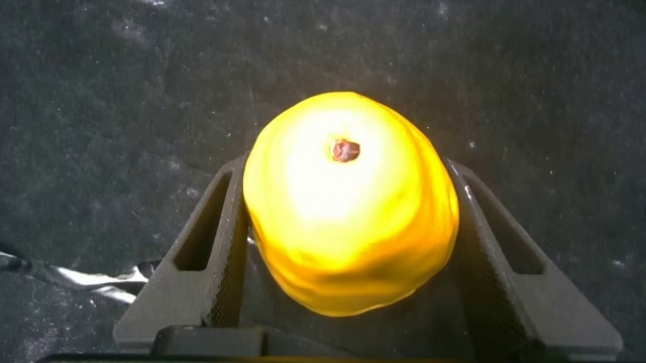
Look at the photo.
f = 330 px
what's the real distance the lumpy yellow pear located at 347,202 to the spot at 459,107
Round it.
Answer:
9 centimeters
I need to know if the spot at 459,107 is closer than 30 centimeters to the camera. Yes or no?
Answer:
yes
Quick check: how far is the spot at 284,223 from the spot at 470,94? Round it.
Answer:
11 centimeters
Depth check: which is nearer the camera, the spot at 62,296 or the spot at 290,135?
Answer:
the spot at 290,135
